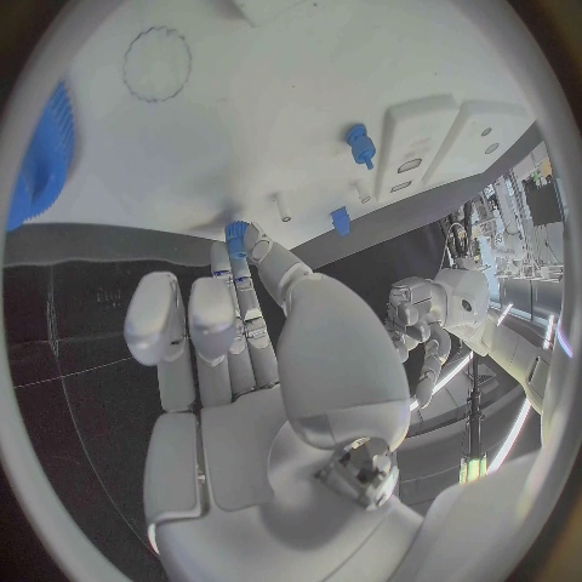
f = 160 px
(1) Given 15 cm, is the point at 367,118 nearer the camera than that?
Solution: yes
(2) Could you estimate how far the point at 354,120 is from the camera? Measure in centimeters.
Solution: 6.7 cm
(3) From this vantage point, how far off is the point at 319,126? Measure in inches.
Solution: 2.7 in
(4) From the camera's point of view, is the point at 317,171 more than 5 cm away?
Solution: yes
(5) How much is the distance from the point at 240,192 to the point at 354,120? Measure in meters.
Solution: 0.080 m
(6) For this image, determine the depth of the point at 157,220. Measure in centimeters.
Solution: 8.9 cm
